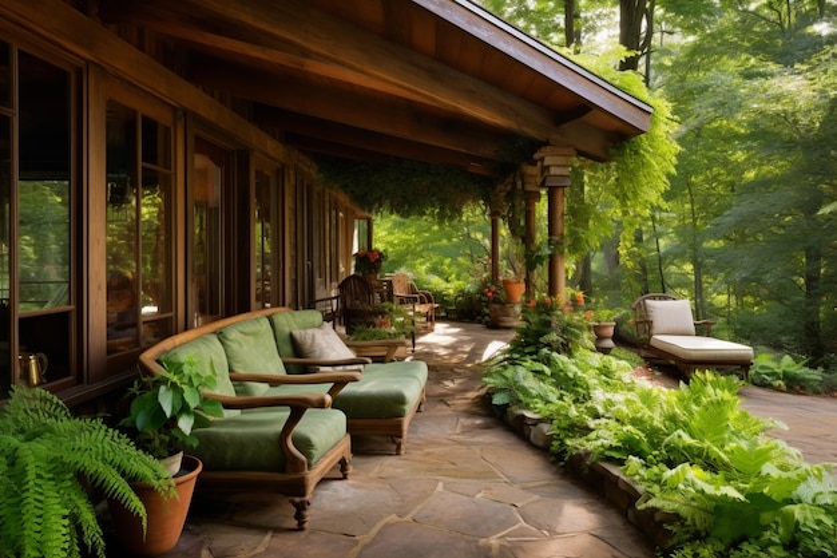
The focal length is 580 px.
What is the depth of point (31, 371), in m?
2.492
